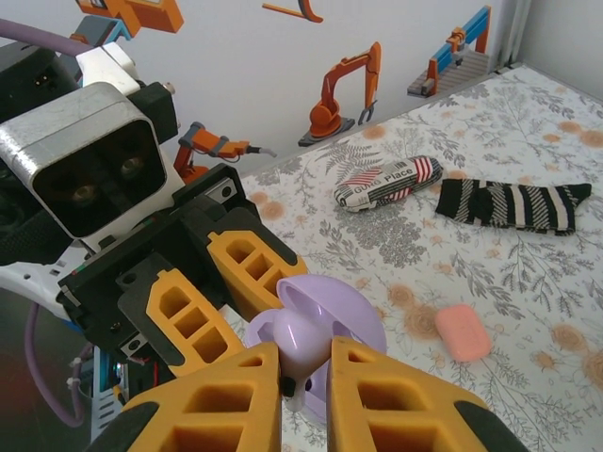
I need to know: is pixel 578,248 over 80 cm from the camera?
No.

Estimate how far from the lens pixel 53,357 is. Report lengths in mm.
490 mm.

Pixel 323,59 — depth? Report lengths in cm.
64.5 cm.

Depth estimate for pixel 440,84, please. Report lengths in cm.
77.2 cm.

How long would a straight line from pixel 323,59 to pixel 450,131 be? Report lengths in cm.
25.1 cm.

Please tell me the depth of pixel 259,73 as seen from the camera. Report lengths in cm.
62.0 cm.

